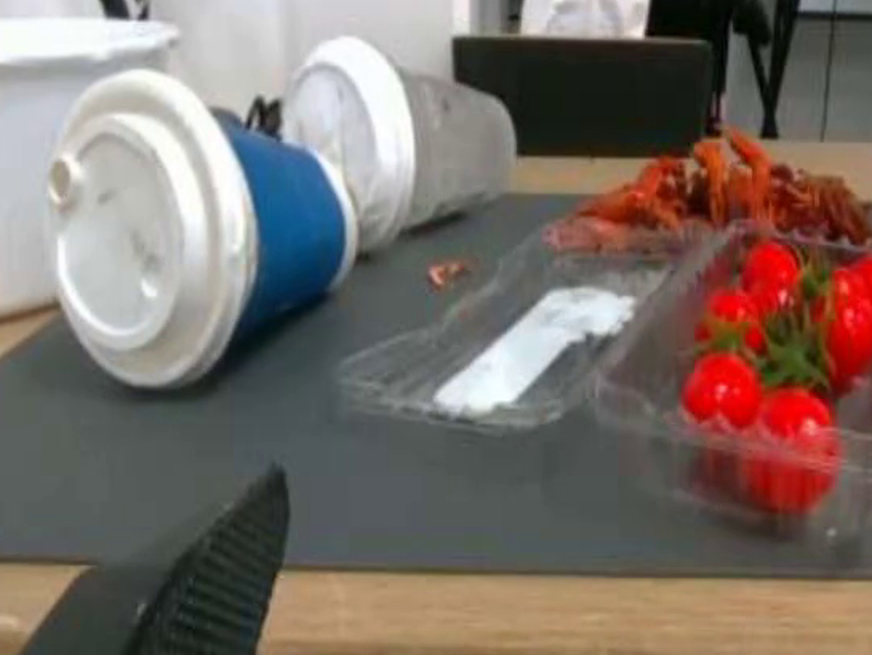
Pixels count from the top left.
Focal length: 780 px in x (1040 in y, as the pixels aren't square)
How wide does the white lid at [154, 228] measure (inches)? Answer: 3 inches.
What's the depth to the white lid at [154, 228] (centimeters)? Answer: 28 centimeters.
